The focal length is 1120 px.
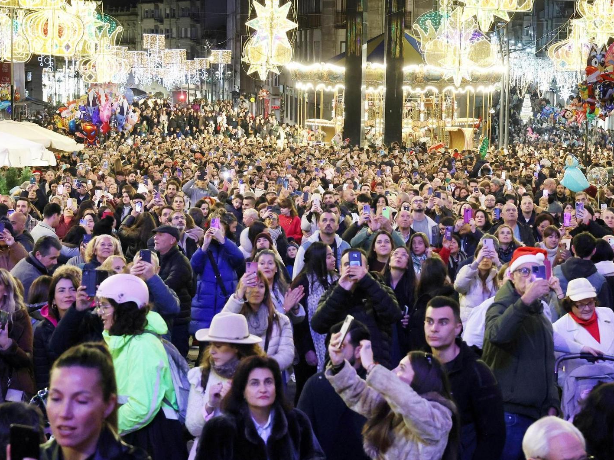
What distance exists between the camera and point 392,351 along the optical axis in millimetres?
7658

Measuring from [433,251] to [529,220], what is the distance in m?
3.87

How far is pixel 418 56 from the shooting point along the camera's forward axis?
46118mm

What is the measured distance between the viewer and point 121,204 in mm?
15709

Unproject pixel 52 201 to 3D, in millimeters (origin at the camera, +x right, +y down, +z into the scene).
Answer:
(-3008, -338, 13218)

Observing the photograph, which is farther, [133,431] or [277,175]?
[277,175]

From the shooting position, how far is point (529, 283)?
239 inches

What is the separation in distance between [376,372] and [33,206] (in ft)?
34.4

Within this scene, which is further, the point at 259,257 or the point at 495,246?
the point at 495,246

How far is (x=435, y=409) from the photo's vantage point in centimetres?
459

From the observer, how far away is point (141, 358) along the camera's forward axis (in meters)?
5.42

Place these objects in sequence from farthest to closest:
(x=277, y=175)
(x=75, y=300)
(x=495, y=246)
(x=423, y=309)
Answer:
(x=277, y=175) → (x=495, y=246) → (x=423, y=309) → (x=75, y=300)

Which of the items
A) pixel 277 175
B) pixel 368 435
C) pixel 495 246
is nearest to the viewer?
pixel 368 435

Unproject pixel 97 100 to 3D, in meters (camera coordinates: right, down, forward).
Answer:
(-6.03, -3.75, 32.21)

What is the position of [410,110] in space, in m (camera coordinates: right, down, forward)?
(4.78, -5.48, 51.37)

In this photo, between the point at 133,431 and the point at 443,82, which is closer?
the point at 133,431

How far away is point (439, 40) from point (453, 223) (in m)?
26.7

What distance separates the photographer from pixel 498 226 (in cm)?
1117

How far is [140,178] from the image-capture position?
70.2 feet

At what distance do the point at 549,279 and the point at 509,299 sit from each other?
24.0 inches

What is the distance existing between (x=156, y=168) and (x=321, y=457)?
19367 mm

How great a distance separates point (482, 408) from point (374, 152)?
29679 mm

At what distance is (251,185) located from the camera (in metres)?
20.4
